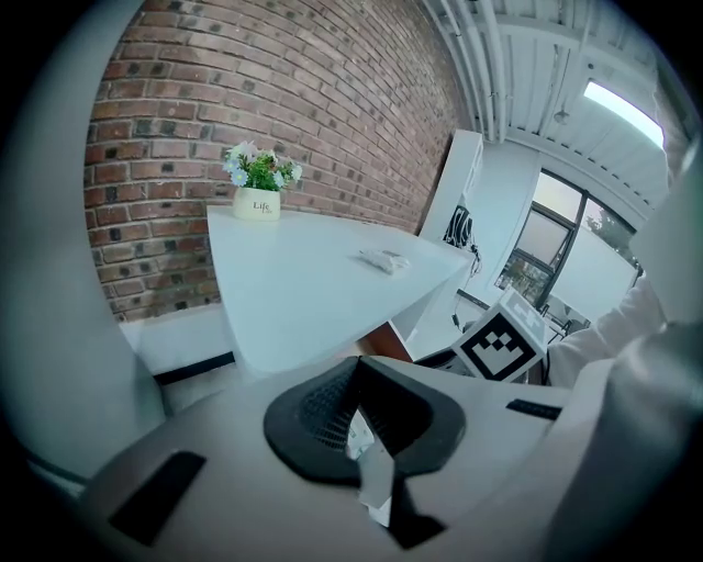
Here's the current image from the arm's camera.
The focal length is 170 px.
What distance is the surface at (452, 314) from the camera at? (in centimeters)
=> 181.3 cm
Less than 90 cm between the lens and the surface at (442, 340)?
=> nope
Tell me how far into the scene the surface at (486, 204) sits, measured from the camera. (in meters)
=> 2.024 m
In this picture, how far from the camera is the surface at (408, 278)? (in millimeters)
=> 307 mm
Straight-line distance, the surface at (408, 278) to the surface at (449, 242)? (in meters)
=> 1.471 m
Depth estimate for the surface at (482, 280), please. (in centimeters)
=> 227.4 cm
